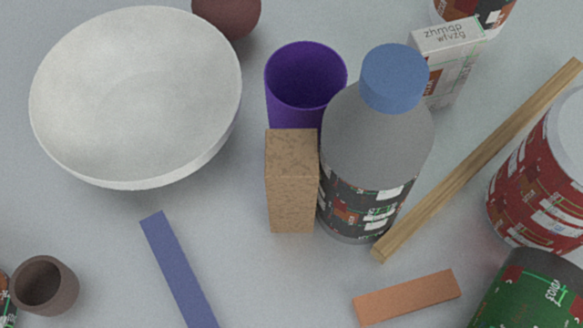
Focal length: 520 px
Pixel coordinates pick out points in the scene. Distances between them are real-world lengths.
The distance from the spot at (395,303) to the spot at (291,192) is 107 mm.
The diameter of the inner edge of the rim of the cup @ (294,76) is 52 mm.
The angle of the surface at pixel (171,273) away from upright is 90 degrees.
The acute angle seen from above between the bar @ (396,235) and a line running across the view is 42 degrees.
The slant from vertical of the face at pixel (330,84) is 1 degree.
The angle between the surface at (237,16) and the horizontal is 64 degrees.
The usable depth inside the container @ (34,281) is 23 mm.
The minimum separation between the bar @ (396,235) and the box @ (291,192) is 42 mm.
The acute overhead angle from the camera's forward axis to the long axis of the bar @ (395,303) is 74 degrees.
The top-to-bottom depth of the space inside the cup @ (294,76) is 74 mm.
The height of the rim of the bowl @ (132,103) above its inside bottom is 42 mm.
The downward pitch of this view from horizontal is 64 degrees.
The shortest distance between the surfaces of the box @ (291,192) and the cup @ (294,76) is 23 mm.
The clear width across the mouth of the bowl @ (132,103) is 147 mm.
